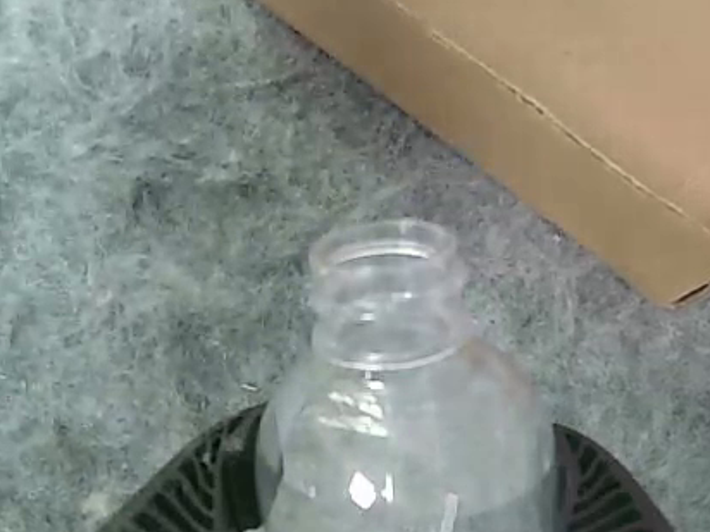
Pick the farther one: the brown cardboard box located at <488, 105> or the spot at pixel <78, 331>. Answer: the spot at pixel <78, 331>
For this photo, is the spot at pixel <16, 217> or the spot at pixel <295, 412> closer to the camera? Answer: the spot at pixel <295, 412>
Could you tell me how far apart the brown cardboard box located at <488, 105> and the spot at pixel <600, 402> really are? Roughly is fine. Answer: 0.08 m
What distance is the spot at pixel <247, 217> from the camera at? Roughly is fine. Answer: 0.21 m
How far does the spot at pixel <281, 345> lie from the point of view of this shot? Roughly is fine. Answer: 0.21 m
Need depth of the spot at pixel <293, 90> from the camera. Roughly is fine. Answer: 0.22 m
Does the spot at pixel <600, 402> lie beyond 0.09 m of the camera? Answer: yes
